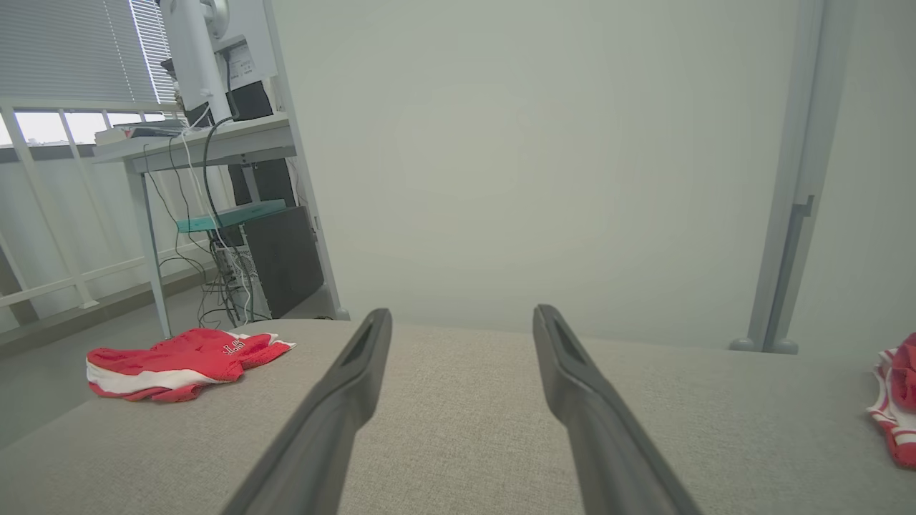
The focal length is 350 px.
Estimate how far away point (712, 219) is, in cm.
59.8
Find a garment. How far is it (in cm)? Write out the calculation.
Position in the image: (179, 361)
Opposite edges: (89, 385), (294, 343)
Size in pixels = sqrt((294 - 89)^2 + (385 - 343)^2) = 209 px
Actual size ≈ 29.1 cm
Depth = focal length * actual size / size in pixels = 350 * 29.1 / 209 = 48.7 cm
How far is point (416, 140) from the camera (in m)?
0.742
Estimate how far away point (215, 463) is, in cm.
30.6
